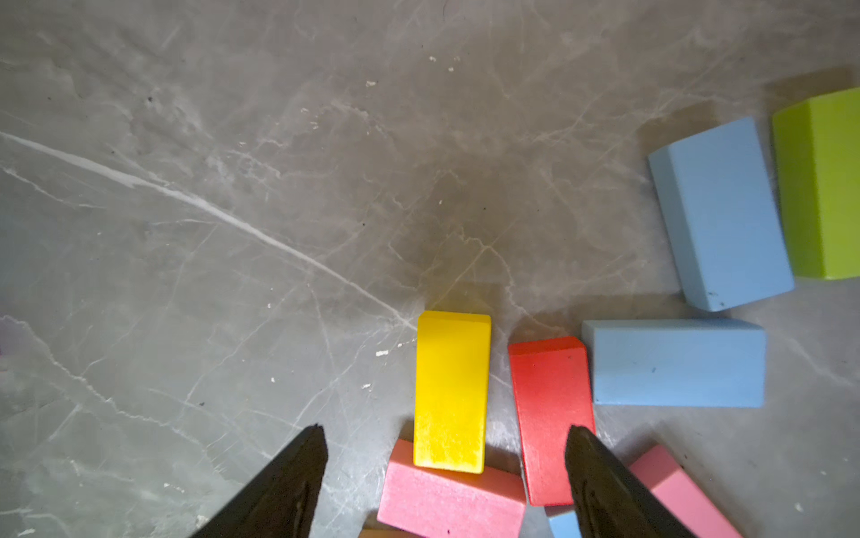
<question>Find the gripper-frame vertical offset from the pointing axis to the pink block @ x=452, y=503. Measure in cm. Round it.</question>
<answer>6 cm down.</answer>
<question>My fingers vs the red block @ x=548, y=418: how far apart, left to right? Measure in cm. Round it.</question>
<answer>4 cm to the right.</answer>
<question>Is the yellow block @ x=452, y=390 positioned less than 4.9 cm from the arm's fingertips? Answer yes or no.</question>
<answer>Yes.</answer>
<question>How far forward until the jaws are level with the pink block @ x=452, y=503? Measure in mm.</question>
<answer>14 mm.</answer>
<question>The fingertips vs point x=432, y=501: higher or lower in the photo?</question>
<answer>Higher.</answer>
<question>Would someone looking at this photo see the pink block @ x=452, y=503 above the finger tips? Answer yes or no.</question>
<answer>No.</answer>
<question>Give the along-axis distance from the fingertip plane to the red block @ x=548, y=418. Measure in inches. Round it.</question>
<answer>1 in.</answer>
